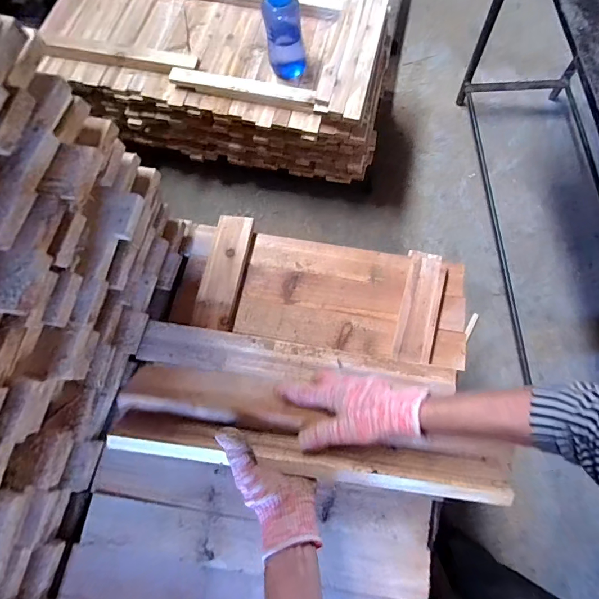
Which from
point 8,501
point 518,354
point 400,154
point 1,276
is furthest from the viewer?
point 400,154

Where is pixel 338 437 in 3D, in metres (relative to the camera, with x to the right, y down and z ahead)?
(0.049, 0.158, 0.468)

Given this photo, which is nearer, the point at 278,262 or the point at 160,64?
the point at 278,262

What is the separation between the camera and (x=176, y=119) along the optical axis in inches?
46.63

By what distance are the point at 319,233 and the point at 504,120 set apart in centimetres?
90.9

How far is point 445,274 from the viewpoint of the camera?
2.133ft

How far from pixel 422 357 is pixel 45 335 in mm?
510

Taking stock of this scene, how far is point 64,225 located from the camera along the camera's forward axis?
466 millimetres

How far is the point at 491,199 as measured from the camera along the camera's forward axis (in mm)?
1291

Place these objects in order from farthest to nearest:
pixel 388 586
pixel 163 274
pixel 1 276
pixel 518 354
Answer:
pixel 518 354
pixel 163 274
pixel 388 586
pixel 1 276

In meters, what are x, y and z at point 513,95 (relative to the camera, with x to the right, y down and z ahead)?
(0.919, -0.874, 1.495)

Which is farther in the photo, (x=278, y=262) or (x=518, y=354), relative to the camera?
(x=518, y=354)

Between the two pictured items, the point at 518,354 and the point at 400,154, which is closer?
the point at 518,354

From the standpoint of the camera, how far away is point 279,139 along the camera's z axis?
113.8 cm

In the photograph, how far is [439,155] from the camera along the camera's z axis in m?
1.427

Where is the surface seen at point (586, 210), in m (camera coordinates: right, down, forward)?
(1.035, -0.320, 1.255)

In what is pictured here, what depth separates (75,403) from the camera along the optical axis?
57.9cm

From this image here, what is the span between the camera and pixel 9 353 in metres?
0.458

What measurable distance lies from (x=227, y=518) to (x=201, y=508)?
0.039m

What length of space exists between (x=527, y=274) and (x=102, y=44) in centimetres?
152.4

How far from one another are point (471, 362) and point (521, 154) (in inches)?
32.28

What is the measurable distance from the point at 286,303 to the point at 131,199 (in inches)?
11.22

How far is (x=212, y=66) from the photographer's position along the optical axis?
1132mm
